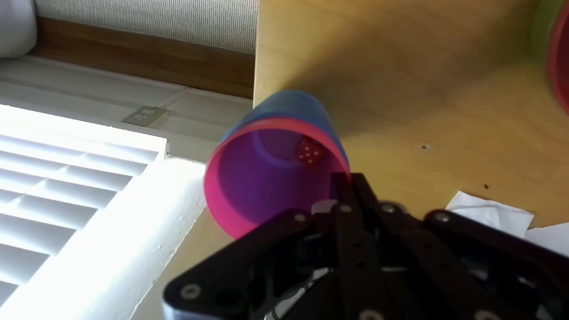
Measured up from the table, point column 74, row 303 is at 15mm.
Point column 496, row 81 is 0mm above the table.
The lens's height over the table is 238mm.
